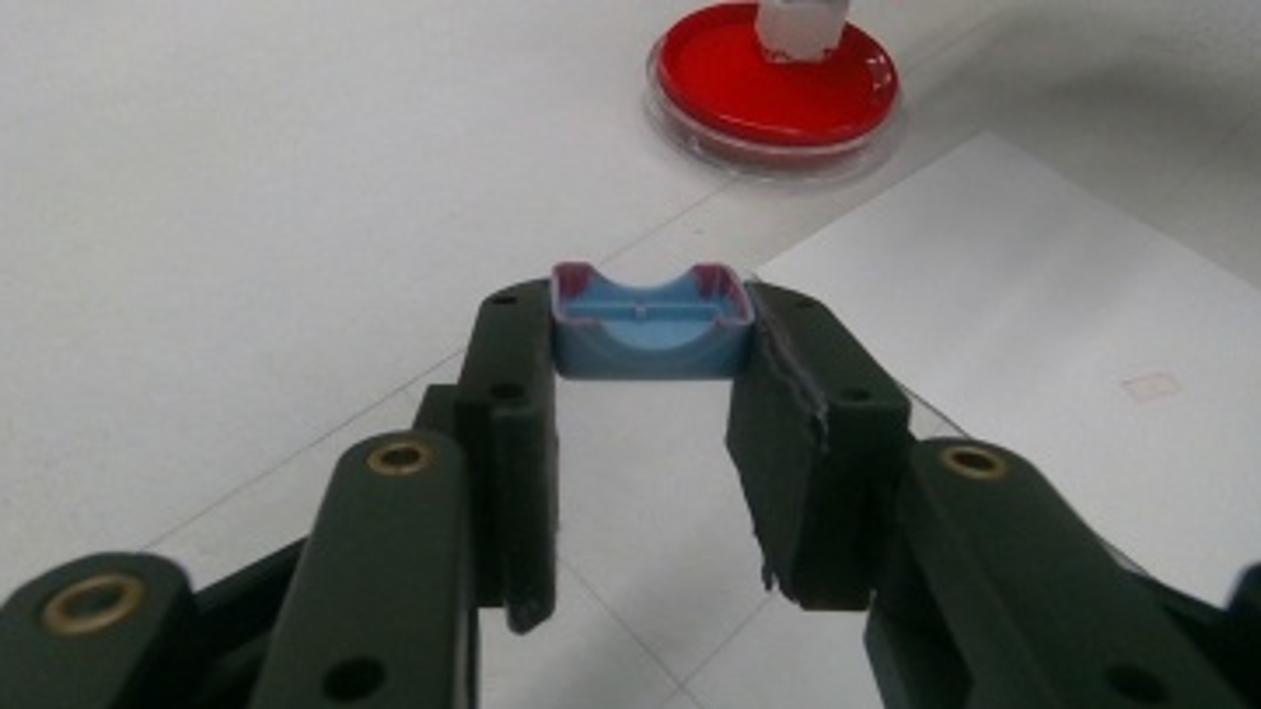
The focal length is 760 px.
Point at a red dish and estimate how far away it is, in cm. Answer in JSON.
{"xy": [777, 89], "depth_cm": 23.0}
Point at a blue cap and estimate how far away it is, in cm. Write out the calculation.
Pixel: (651, 326)
Edges: (557, 321), (752, 321)
Apparent size = 752 - 557 = 195 px
Physical size ≈ 2.8 cm
Depth = focal length * physical size / apparent size = 760 * 2.8 / 195 = 10.9 cm
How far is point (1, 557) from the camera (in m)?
0.148
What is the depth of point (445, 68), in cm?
25.2
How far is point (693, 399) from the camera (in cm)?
17.7
